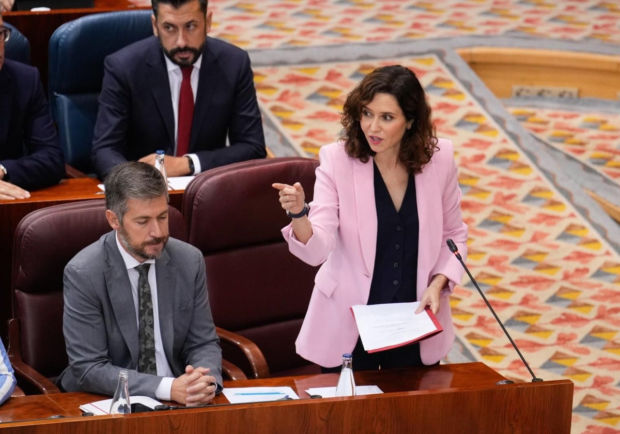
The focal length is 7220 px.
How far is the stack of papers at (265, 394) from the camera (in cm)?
1965.0
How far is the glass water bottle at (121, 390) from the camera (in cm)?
1936.5
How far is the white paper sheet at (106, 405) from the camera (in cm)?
1958.8
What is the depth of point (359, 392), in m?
19.679
